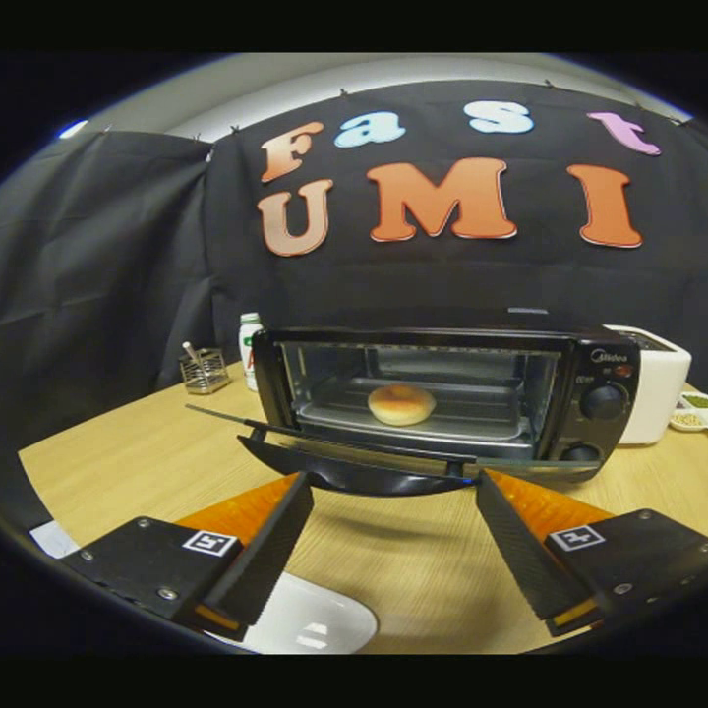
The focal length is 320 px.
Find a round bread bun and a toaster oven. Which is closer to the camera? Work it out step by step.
Round bread bun: pixel (399, 404), depth ~ 30.9 cm
Toaster oven: pixel (557, 419), depth ~ 22.6 cm
Depths: 22.6 < 30.9
Closer: toaster oven
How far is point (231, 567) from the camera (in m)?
0.063
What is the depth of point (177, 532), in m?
0.070
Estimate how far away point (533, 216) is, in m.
0.634
